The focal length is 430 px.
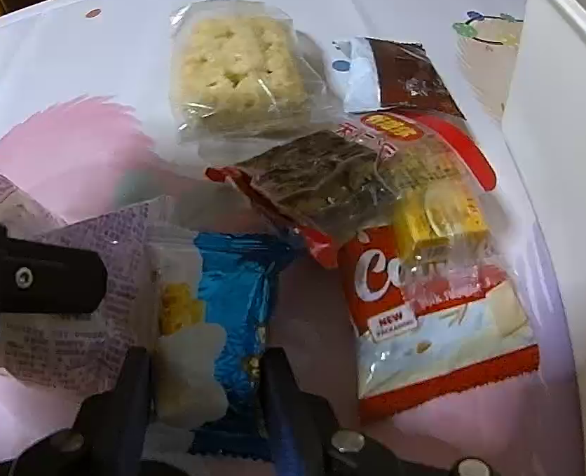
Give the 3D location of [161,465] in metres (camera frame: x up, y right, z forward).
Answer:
(-0.075, -0.040, 0.121)

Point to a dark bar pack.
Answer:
(315, 178)

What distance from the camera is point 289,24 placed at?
19.7 centimetres

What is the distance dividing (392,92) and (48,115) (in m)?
0.187

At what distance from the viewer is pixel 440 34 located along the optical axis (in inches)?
9.41

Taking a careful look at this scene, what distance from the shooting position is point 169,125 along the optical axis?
0.200 meters

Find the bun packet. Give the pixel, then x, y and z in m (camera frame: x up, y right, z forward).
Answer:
(78, 324), at (-0.024, -0.058, 0.104)

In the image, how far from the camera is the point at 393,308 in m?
0.132

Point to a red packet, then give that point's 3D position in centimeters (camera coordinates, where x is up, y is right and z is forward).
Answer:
[435,313], at (-2.3, 4.6, 13.1)

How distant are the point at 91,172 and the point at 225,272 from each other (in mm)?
108

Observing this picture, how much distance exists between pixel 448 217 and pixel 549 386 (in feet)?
0.250

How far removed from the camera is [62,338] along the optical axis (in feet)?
0.334

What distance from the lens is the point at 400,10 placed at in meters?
0.254

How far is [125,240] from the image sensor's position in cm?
12.4

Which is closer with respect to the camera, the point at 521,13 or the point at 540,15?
the point at 540,15

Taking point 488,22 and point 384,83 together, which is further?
point 488,22

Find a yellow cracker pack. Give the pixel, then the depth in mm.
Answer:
(237, 73), 173 mm

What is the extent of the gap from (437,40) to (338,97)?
0.294ft

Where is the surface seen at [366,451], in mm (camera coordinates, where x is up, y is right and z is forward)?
(-41, 16, 76)

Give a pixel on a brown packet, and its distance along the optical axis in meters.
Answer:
(400,80), 0.180 meters

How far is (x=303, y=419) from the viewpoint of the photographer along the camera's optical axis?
0.286 feet

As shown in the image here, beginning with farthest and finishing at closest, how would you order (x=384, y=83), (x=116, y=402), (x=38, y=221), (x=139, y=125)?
(x=139, y=125)
(x=384, y=83)
(x=38, y=221)
(x=116, y=402)
